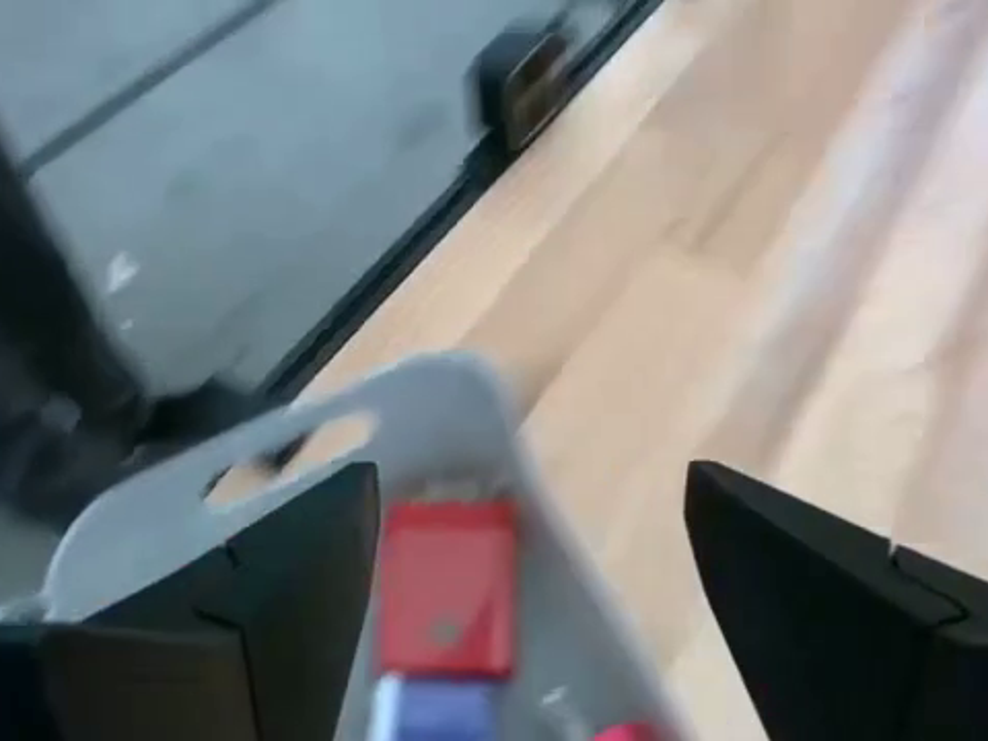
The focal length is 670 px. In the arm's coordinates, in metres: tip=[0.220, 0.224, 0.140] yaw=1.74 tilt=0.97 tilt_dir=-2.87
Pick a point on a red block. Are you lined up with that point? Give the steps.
Red block: pixel (445, 587)
Spot straight below the gripper: (561, 662)
Gap right in the image ≈ -0.034 m
Gap up in the image ≈ 0.019 m
Image right, in the arm's axes = (cos(yaw), sin(yaw)) = (cos(1.74), sin(1.74)) = (-0.168, 0.986)
Image up, in the arm's axes = (-sin(yaw), cos(yaw)) = (-0.986, -0.168)
Move = gap right · image right + gap up · image up = -0.034 · (-0.168, 0.986) + 0.019 · (-0.986, -0.168) = (-0.013, -0.037) m
Target = tip + move = (0.220, 0.224) + (-0.013, -0.037) = (0.207, 0.187) m
Length of the move = √((-0.013)² + (-0.037)²) = 0.039 m
Lined up (within 0.02 m)? 0.039 ≥ 0.02, so no
